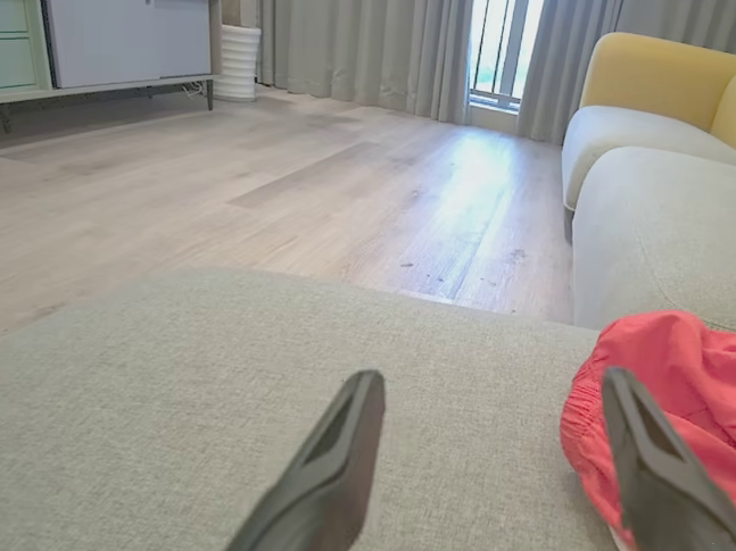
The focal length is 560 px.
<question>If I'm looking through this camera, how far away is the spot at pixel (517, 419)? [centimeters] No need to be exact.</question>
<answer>~27 centimeters</answer>
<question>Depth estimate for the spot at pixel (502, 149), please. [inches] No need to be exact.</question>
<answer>~118 inches</answer>
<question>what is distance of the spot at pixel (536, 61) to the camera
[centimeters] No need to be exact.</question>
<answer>~335 centimeters</answer>
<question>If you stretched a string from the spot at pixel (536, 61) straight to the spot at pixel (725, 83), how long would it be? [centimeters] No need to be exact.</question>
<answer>~128 centimeters</answer>
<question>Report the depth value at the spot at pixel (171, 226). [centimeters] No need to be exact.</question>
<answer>~152 centimeters</answer>
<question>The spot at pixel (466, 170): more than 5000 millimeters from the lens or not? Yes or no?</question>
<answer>No</answer>
